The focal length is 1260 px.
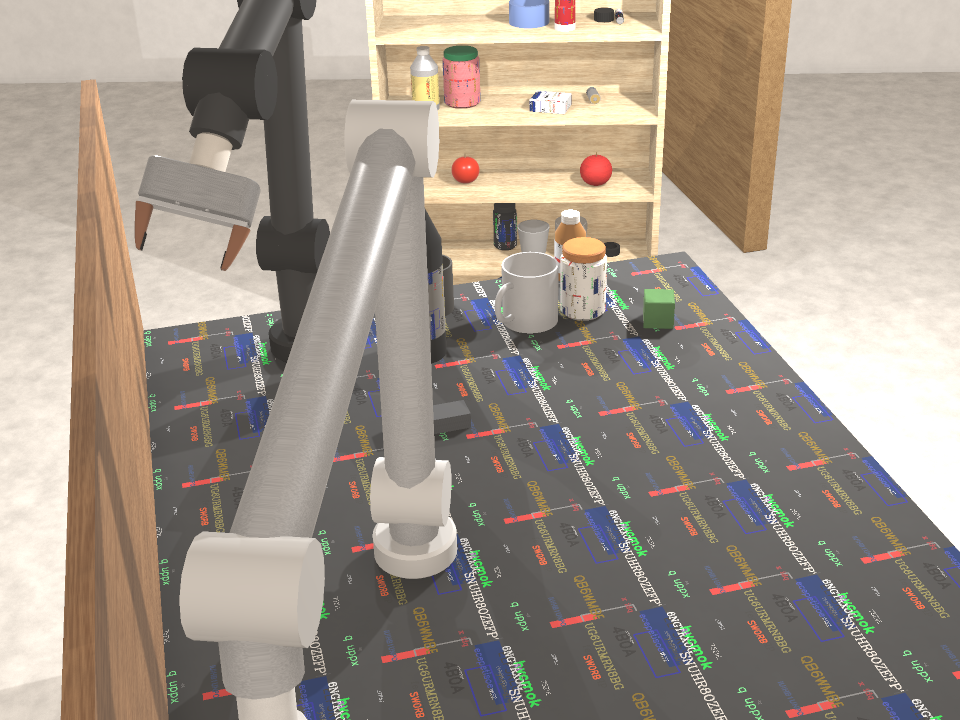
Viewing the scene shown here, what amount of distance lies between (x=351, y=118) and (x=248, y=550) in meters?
0.52

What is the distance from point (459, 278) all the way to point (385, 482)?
77.19 inches

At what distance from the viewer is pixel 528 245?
312.6cm

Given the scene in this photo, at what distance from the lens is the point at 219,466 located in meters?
1.66

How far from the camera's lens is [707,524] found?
1.53 metres

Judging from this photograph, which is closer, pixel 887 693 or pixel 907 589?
pixel 887 693

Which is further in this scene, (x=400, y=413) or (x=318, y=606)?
(x=400, y=413)

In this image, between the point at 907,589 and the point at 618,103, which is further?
the point at 618,103

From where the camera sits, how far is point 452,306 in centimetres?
199.9

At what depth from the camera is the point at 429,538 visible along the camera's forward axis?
1.46 metres

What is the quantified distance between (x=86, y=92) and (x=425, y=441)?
744mm

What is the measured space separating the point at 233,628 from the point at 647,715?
56.8cm

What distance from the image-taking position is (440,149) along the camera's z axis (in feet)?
10.36

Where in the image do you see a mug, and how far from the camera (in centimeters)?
(528, 292), 190.0 centimeters

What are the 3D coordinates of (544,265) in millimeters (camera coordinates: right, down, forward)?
(101, -147, 1961)

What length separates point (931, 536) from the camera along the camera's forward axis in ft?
4.92

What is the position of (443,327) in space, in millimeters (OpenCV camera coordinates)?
(-54, -48, 1860)

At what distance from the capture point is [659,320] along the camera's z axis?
6.331 ft
